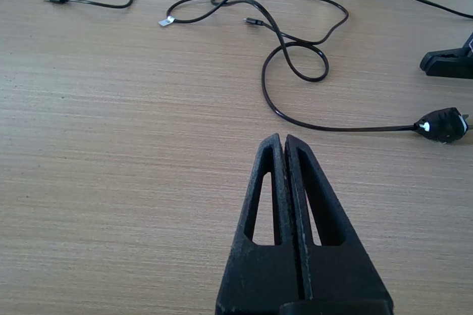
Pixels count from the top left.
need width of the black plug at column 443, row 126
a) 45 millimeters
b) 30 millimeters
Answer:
b
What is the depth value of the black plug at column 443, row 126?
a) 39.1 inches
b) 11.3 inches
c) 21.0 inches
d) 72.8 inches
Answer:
b
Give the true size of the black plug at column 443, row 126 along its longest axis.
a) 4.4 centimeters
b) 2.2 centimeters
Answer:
a
